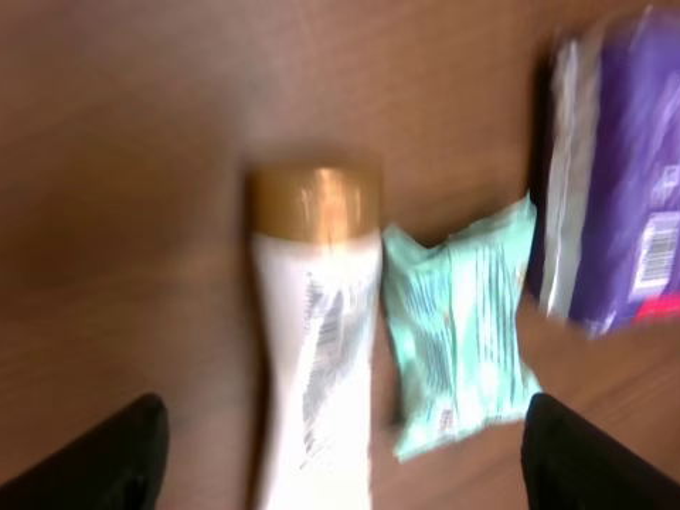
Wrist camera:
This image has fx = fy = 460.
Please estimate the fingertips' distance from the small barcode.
6.6 inches.
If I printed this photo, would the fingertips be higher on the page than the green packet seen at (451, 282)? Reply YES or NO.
NO.
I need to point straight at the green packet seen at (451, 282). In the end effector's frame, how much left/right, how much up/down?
1.9 inches right; 0.9 inches down.
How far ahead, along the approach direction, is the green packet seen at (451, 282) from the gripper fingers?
3.8 inches.
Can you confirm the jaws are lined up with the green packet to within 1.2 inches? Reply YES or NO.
NO.
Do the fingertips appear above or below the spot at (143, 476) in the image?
Above.
